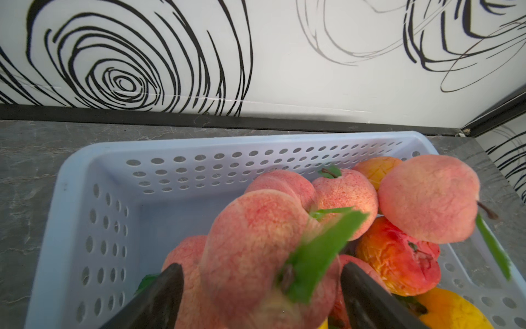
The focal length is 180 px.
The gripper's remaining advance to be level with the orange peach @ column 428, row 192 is 5.5 centimetres.
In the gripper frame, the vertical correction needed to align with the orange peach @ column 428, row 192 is 0.8 centimetres up.
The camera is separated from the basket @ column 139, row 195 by 16.2 centimetres.
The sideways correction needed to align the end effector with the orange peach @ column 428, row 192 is 12.8 centimetres right.
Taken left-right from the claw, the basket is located 10.7 centimetres left.
